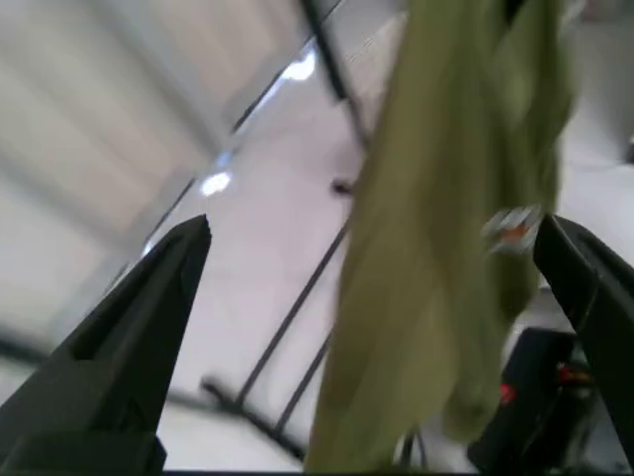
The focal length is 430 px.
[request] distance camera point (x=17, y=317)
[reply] Approx. 132 cm.
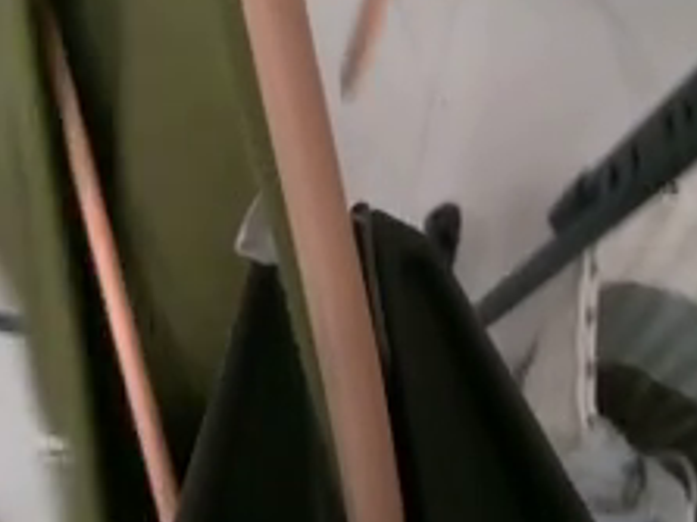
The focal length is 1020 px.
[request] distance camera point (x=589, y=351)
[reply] Approx. 74 cm.
